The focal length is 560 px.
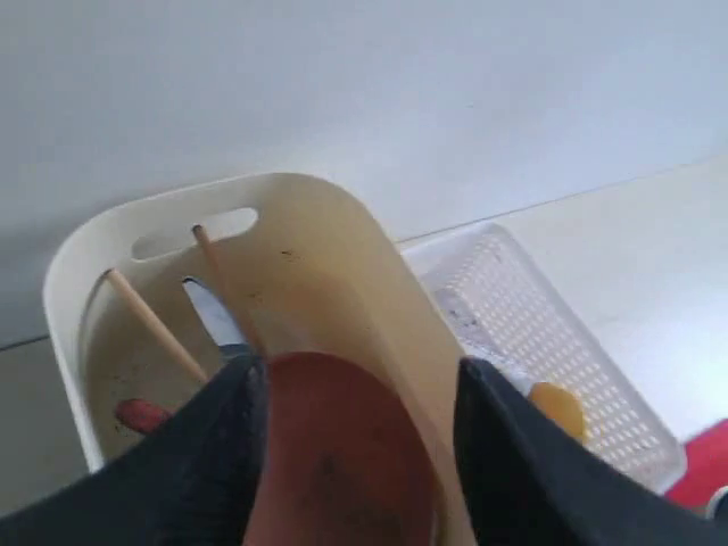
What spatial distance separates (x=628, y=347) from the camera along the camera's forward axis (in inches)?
20.58

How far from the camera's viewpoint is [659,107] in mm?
535

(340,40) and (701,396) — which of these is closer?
(340,40)

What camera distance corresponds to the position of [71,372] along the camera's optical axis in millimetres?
250

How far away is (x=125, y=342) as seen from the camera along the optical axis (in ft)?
1.235

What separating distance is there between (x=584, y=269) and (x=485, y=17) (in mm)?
330

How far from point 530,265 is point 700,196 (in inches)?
15.91

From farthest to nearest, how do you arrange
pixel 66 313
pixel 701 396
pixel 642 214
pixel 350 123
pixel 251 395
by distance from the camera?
pixel 642 214, pixel 701 396, pixel 350 123, pixel 66 313, pixel 251 395

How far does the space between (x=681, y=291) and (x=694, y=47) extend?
25.0 cm

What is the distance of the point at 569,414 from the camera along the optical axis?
397 millimetres

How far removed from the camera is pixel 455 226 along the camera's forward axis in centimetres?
55.1

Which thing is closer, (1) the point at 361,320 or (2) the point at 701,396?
(1) the point at 361,320

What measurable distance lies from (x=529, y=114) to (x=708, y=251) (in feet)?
1.145

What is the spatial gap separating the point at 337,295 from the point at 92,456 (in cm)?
18.3

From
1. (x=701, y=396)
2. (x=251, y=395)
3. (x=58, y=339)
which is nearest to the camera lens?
(x=251, y=395)

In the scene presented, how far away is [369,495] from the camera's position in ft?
1.037

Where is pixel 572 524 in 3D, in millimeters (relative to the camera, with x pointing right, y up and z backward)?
(24, -31, -63)

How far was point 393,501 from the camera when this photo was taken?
0.318 m

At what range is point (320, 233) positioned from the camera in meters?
0.364

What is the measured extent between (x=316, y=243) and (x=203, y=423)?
286 mm

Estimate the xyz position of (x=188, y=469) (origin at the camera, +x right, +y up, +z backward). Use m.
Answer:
(-0.023, -0.029, -0.074)

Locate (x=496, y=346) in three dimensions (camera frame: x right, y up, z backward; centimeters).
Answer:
(11.4, -8.4, -47.4)
